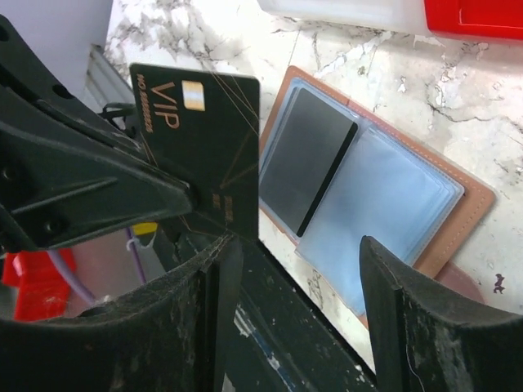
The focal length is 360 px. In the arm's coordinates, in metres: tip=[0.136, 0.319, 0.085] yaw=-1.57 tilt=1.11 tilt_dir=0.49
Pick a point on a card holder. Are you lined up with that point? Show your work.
Card holder: pixel (354, 183)
Where the gripper would land, going straight down: (391, 234)
Gap right in the image: about -0.017 m
Gap up in the image: about 0.030 m
Image right, in the arm's axes = (cos(yaw), sin(yaw)) = (cos(-1.57), sin(-1.57)) = (0.001, -1.000)
Image up, in the arm's axes = (-sin(yaw), cos(yaw)) = (1.000, 0.001)
Move = gap right * image right + gap up * image up = -0.017 * (0.001, -1.000) + 0.030 * (1.000, 0.001) = (0.030, 0.017) m
Goal = tip + move = (0.136, 0.319) + (0.030, 0.017) = (0.166, 0.336) m
Distance to move = sqrt(0.030^2 + 0.017^2) = 0.034 m
Lined up (within 0.02 m)? 0.034 >= 0.02, so no
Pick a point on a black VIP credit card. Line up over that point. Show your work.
Black VIP credit card: pixel (198, 106)
Where the gripper would land, going straight down: (391, 234)
Gap right in the image: about -0.025 m
Gap up in the image: about 0.057 m
Image right, in the arm's axes = (cos(yaw), sin(yaw)) = (cos(-1.57), sin(-1.57)) = (0.001, -1.000)
Image up, in the arm's axes = (-sin(yaw), cos(yaw)) = (1.000, 0.001)
Move = gap right * image right + gap up * image up = -0.025 * (0.001, -1.000) + 0.057 * (1.000, 0.001) = (0.057, 0.025) m
Goal = tip + move = (0.136, 0.319) + (0.057, 0.025) = (0.193, 0.344) m
Distance to move = sqrt(0.057^2 + 0.025^2) = 0.062 m
Lined up before moving (within 0.02 m)? 0.062 >= 0.02, so no
